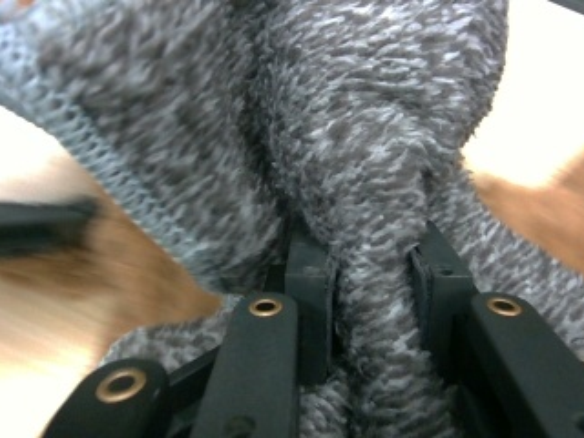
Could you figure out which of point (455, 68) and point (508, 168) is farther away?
point (508, 168)
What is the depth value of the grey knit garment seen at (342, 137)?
7.9 centimeters
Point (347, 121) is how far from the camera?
7.9 centimeters
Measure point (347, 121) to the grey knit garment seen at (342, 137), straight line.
0.4 centimeters
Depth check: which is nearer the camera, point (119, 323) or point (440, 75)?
point (440, 75)
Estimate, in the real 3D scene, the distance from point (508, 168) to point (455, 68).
20.4 centimeters
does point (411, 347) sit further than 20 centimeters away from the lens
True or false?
false
